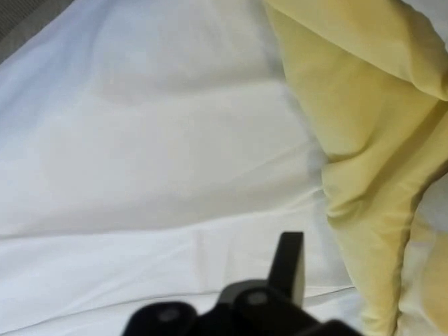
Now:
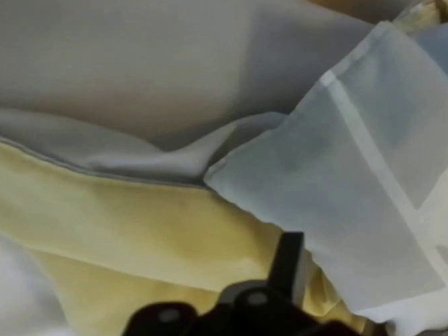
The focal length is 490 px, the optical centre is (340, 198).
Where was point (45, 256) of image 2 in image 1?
[278, 19]
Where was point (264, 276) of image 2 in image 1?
[409, 59]
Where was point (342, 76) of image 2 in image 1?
out of view
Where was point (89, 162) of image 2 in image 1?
out of view
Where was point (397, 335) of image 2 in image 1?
out of view
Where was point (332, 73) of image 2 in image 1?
out of view
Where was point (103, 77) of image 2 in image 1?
out of view
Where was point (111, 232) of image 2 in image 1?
[319, 0]
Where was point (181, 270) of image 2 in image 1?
[356, 40]
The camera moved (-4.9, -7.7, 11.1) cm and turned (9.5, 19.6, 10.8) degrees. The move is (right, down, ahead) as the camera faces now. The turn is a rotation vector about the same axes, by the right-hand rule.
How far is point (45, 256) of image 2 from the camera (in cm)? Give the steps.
In image 1: (278, 19)
Lens distortion: small
With the camera's turn undone = (278, 19) rotated by (-9.5, -19.6, -10.8) degrees = (72, 123)
Parallax in y = 123 - 256 = -133 px
Pixels from centre = 123 - 198 = -75 px
Depth = (focal length × move down - pixels from centre × move ahead) / parallax = (490 × (-7.7) - (-75) × 11.1) / (-133) = (-3773 - (-832.5)) / (-133) = -2940.5 / (-133) = 22.1 cm
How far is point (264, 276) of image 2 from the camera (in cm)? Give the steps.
In image 1: (409, 59)
Lens distortion: small
With the camera's turn undone = (409, 59) rotated by (-9.5, -19.6, -10.8) degrees = (221, 148)
Parallax in y = 148 - 276 = -128 px
Pixels from centre = 148 - 198 = -50 px
Depth = (focal length × move down - pixels from centre × move ahead) / parallax = (490 × (-7.7) - (-50) × 11.1) / (-128) = (-3773 - (-555)) / (-128) = -3218 / (-128) = 25.1 cm
